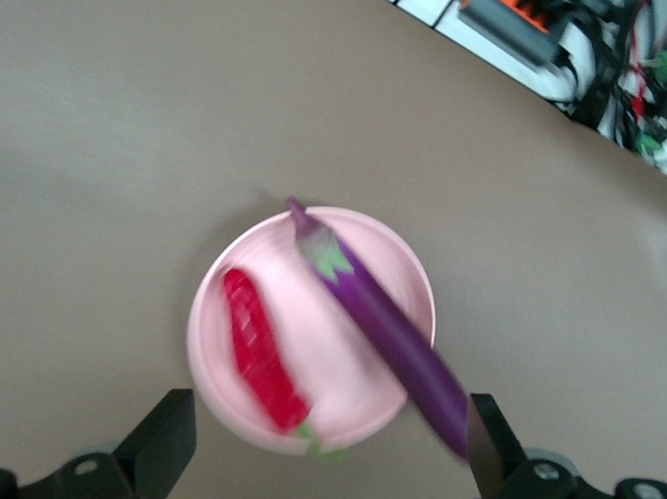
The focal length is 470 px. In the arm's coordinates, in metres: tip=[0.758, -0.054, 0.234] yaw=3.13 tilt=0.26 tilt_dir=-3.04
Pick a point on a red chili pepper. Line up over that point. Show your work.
Red chili pepper: pixel (259, 365)
Spot straight below the gripper: (278, 304)
Offset right in the picture ≈ -0.018 m
Offset up in the picture ≈ -0.043 m
Picture right, in the arm's axes = (cos(yaw), sin(yaw)) = (cos(3.13), sin(3.13)) = (-1.000, 0.012)
Picture up, in the arm's axes = (-sin(yaw), cos(yaw)) = (-0.012, -1.000)
Move = offset right × picture right + offset up × picture up = -0.018 × (-1.000, 0.012) + (-0.043) × (-0.012, -1.000) = (0.019, 0.043) m
Target = tip + move = (0.758, -0.054) + (0.019, 0.043) = (0.777, -0.011) m
Distance to move = √(0.019² + 0.043²) = 0.047 m
Already lined up (within 0.02 m)? 0.047 ≥ 0.02, so no
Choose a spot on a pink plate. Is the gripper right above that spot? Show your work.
Pink plate: pixel (353, 392)
Spot straight below the gripper: (278, 304)
Offset right in the picture ≈ 0.063 m
Offset up in the picture ≈ -0.083 m
Picture right, in the arm's axes = (cos(yaw), sin(yaw)) = (cos(3.13), sin(3.13)) = (-1.000, 0.012)
Picture up, in the arm's axes = (-sin(yaw), cos(yaw)) = (-0.012, -1.000)
Move = offset right × picture right + offset up × picture up = 0.063 × (-1.000, 0.012) + (-0.083) × (-0.012, -1.000) = (-0.062, 0.084) m
Target = tip + move = (0.758, -0.054) + (-0.062, 0.084) = (0.696, 0.030) m
Distance to move = √((-0.062)² + 0.084²) = 0.104 m
Lined up (within 0.02 m)? 0.104 ≥ 0.02, so no
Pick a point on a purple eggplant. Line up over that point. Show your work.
Purple eggplant: pixel (430, 383)
Spot straight below the gripper: (278, 304)
Offset right in the picture ≈ 0.116 m
Offset up in the picture ≈ -0.064 m
Picture right, in the arm's axes = (cos(yaw), sin(yaw)) = (cos(3.13), sin(3.13)) = (-1.000, 0.012)
Picture up, in the arm's axes = (-sin(yaw), cos(yaw)) = (-0.012, -1.000)
Move = offset right × picture right + offset up × picture up = 0.116 × (-1.000, 0.012) + (-0.064) × (-0.012, -1.000) = (-0.115, 0.065) m
Target = tip + move = (0.758, -0.054) + (-0.115, 0.065) = (0.643, 0.011) m
Distance to move = √((-0.115)² + 0.065²) = 0.132 m
Already lined up (within 0.02 m)? 0.132 ≥ 0.02, so no
